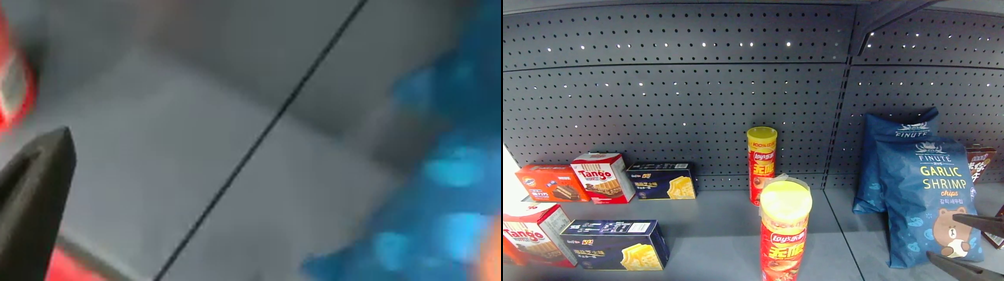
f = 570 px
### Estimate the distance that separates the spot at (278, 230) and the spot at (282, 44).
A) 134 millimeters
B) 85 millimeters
A)

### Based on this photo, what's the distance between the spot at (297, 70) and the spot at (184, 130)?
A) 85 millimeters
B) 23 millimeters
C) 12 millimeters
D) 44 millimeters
A)

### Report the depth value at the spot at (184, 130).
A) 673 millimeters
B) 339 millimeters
B)

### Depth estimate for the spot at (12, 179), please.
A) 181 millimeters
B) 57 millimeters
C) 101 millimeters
C)

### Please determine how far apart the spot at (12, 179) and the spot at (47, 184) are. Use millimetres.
6 millimeters

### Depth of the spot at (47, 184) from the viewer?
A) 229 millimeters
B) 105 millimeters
B)

